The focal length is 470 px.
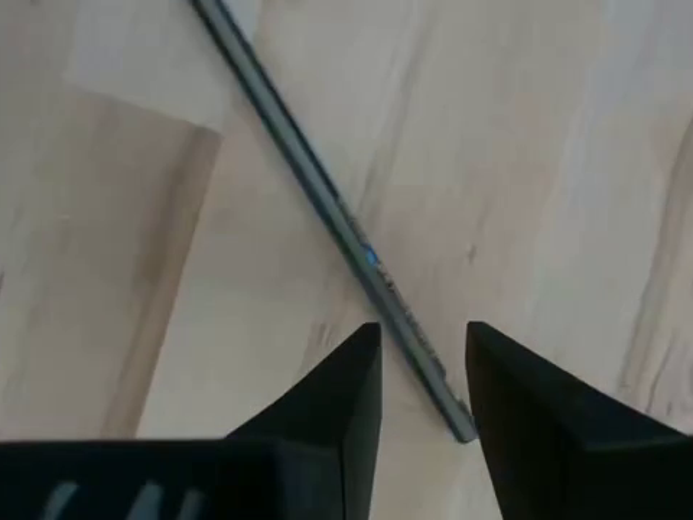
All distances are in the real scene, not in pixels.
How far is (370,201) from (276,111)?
33mm

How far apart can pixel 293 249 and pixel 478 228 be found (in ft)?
0.16

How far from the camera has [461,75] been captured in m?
0.12

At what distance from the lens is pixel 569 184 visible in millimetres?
122

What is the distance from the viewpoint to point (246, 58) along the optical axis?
12.2cm

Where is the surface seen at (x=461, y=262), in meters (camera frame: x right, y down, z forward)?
(0.031, 0.001, 0.124)

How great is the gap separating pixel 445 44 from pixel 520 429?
0.317 ft

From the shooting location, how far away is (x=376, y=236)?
12.3 centimetres

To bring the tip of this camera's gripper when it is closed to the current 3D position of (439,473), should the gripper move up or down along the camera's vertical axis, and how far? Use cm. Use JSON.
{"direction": "down", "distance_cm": 3.9}

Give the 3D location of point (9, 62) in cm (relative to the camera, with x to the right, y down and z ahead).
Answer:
(-8.4, -4.9, 12.3)

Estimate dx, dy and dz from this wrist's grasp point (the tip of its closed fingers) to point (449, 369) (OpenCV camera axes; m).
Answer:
(0.008, 0.010, 0.016)

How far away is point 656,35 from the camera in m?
0.12

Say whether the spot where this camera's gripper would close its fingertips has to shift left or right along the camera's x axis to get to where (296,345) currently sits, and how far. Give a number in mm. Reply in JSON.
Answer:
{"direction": "left", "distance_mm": 32}

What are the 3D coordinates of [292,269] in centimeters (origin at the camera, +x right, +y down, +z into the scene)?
(-1.4, 0.2, 12.3)

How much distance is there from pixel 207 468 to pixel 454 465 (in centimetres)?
10.6

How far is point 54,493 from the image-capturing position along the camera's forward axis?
0.124 feet

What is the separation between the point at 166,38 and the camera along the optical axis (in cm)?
12.2

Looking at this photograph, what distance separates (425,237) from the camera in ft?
0.41

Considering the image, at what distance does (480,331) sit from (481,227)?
0.04m

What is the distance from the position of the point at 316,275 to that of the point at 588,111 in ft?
0.28

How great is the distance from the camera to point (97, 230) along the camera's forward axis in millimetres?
124

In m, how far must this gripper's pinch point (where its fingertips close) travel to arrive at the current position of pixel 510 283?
0.03
